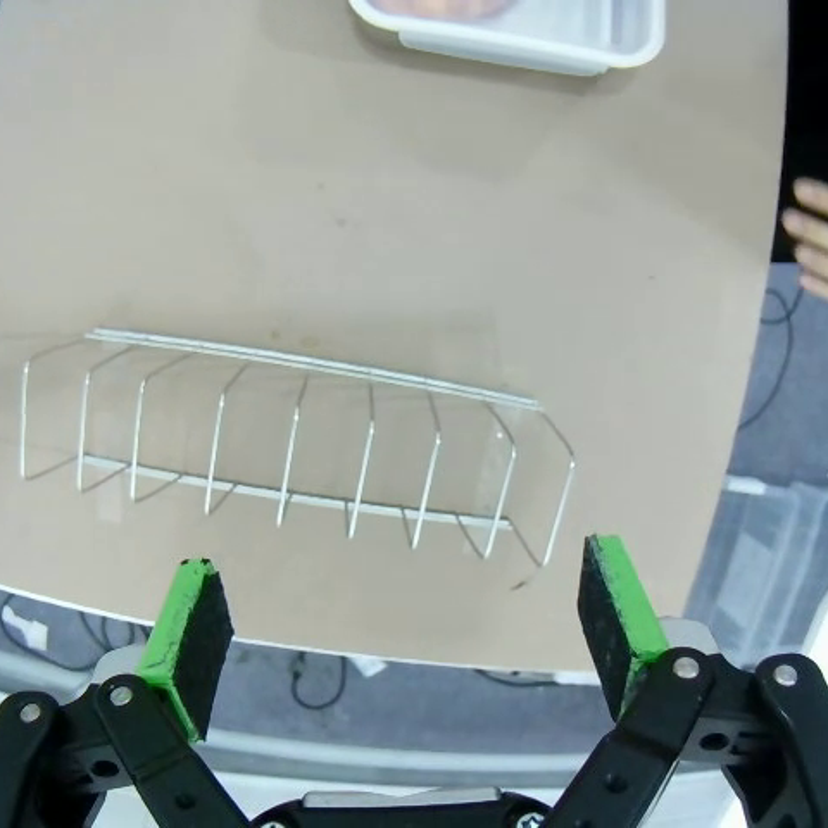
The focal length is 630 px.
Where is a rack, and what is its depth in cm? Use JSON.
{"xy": [426, 395], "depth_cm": 40.4}
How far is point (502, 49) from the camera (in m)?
0.33
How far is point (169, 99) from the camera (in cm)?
34.9
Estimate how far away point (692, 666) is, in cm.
8.9
